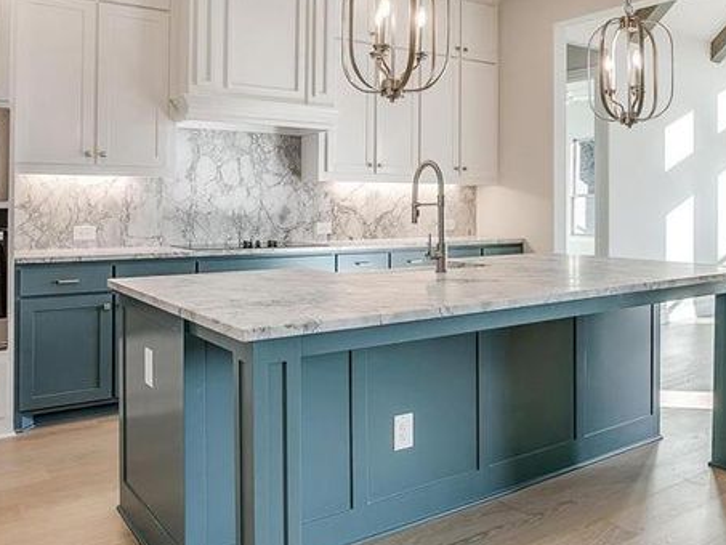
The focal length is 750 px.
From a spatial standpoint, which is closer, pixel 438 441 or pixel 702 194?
pixel 438 441

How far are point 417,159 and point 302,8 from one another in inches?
56.5

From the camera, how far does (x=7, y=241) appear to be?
12.5ft

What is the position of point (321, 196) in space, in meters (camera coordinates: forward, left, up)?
(5.43, 0.29, 0.56)

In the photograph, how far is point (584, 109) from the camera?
7323mm

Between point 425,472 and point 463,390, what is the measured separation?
1.05 feet

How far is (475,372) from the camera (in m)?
2.82

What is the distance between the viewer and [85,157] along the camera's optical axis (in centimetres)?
428

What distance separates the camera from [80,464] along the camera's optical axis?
3.49 m

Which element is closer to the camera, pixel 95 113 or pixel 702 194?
pixel 95 113

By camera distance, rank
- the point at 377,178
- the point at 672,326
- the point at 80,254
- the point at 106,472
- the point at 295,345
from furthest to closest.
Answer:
the point at 672,326, the point at 377,178, the point at 80,254, the point at 106,472, the point at 295,345

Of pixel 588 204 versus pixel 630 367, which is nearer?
pixel 630 367

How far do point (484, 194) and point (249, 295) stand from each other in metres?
4.12

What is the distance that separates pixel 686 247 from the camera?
294 inches

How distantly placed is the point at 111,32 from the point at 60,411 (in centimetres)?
207

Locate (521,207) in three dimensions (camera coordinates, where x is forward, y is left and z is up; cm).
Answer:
(576, -126, 51)

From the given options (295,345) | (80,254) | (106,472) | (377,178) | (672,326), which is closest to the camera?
(295,345)

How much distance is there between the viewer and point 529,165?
5.67 meters

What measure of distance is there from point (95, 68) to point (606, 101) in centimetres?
286

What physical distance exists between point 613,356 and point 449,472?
103 centimetres

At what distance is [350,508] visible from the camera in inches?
101

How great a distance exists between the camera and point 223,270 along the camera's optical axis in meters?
4.37

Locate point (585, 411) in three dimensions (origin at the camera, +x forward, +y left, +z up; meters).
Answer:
(3.21, -0.97, -0.60)
